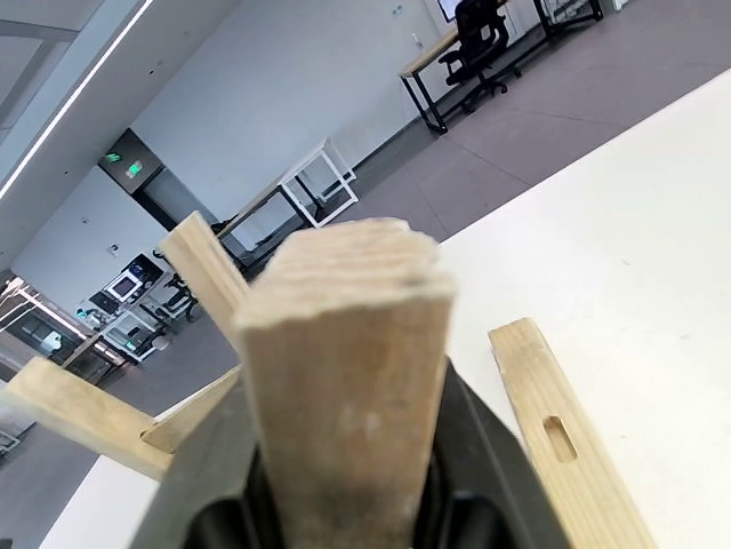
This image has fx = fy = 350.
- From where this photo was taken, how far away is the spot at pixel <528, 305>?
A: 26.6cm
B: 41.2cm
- A
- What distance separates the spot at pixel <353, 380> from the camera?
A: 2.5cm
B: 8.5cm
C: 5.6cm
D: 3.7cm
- C
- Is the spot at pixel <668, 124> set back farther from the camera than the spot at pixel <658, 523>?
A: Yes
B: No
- A
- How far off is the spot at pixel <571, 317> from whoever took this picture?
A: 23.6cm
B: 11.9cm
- A
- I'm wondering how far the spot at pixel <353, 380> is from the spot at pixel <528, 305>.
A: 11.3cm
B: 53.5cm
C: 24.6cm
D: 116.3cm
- C
